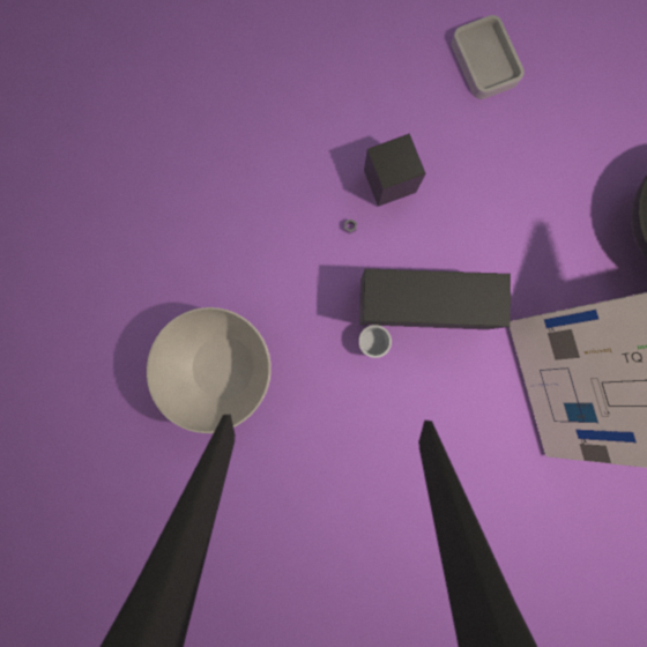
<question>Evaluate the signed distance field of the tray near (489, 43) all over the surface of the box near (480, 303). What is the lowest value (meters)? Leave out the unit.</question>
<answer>0.205</answer>
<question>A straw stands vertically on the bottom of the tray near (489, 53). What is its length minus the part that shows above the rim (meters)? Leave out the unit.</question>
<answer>0.008</answer>
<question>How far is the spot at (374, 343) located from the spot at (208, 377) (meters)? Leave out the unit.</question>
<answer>0.179</answer>
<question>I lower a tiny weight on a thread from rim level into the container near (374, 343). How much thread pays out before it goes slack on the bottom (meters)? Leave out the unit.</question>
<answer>0.017</answer>
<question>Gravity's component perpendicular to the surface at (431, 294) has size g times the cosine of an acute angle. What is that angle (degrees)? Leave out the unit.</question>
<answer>0</answer>
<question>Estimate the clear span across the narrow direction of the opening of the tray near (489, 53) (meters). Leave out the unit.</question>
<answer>0.047</answer>
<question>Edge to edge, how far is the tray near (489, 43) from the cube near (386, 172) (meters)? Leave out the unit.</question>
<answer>0.106</answer>
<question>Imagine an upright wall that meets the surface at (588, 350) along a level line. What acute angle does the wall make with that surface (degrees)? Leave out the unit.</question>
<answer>35</answer>
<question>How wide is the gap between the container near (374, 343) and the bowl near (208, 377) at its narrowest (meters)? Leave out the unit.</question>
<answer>0.089</answer>
